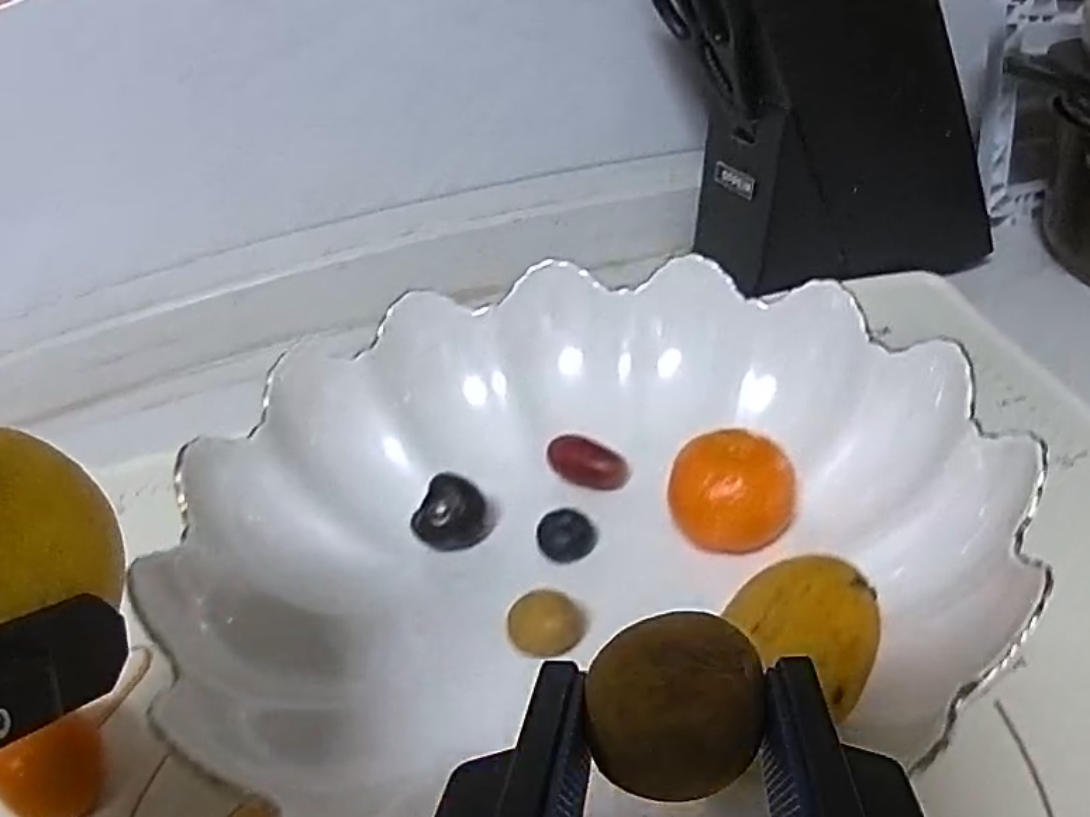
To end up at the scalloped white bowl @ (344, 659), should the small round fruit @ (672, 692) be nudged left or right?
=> Left.
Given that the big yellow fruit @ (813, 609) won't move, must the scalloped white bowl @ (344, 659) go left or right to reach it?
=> Right.
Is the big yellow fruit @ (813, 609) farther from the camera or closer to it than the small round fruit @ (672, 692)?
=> Farther.
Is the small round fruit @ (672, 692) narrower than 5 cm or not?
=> Yes.
